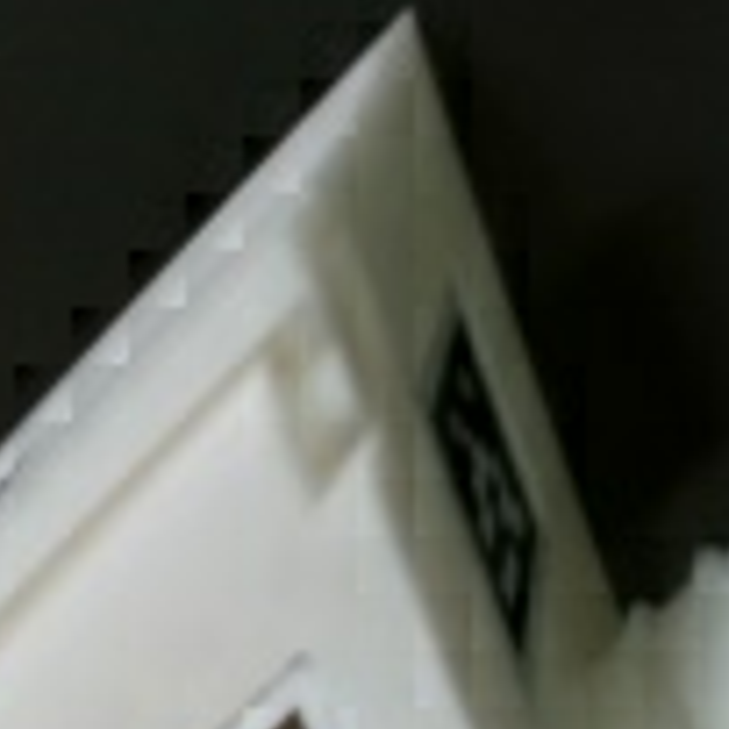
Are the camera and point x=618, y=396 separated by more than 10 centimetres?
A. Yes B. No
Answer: A
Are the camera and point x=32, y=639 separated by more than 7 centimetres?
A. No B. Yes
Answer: B
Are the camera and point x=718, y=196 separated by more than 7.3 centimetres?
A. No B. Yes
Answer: B
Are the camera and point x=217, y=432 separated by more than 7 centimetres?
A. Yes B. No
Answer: A
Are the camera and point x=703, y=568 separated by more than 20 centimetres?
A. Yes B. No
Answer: B
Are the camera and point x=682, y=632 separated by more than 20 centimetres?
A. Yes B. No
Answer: B
